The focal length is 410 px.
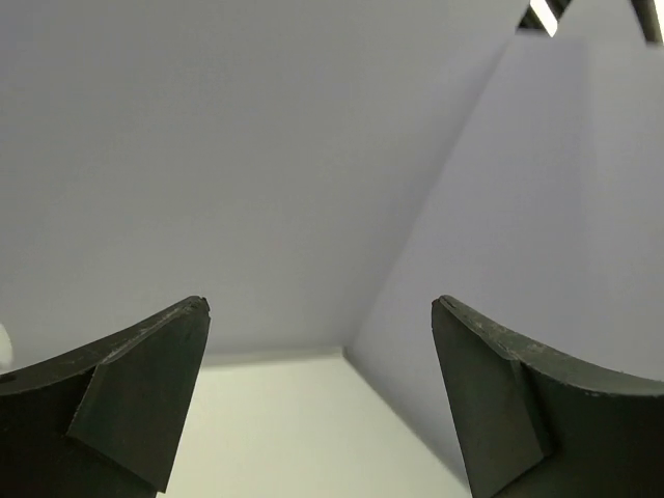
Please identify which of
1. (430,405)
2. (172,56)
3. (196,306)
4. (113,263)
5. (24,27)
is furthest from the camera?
(430,405)

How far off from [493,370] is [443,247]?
95.6cm

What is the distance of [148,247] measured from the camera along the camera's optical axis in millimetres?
688

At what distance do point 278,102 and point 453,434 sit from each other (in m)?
0.812

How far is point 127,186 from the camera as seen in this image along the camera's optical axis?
61.4cm

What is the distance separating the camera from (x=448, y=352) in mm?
125

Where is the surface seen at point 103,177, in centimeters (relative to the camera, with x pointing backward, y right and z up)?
(-58.8, -33.9, 11.3)

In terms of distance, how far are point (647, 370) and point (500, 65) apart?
70.8cm

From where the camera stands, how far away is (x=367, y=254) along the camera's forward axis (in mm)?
1038

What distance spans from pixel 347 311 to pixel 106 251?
2.070 ft

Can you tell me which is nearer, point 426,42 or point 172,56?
point 172,56

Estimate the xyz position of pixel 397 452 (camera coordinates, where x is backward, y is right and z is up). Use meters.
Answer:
(-0.858, 0.134, -0.421)

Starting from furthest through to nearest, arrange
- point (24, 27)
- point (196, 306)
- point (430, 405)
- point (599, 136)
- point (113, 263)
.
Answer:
point (430, 405) → point (599, 136) → point (113, 263) → point (24, 27) → point (196, 306)

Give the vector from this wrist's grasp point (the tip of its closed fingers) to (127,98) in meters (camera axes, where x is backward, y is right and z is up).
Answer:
(-0.401, -0.279, 0.231)

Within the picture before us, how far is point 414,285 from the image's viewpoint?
1066 mm

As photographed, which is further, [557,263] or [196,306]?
[557,263]

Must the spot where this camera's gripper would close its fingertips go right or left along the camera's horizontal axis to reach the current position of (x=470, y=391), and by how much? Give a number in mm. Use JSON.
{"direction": "right", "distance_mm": 41}

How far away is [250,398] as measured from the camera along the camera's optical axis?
0.811m

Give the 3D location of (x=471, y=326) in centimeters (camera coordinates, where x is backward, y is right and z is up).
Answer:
(-10.6, 3.6, -1.9)

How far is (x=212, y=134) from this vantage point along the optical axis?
64.6cm

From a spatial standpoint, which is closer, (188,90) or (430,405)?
(188,90)

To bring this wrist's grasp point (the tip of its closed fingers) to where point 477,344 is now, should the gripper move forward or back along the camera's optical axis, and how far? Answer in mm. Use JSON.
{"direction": "back", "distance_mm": 51}

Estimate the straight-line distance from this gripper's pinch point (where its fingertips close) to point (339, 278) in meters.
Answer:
0.874

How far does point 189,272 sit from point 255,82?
0.361m

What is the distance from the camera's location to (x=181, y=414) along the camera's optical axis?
12.3cm

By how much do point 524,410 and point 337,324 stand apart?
105.7 cm

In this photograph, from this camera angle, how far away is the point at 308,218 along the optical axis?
863 mm
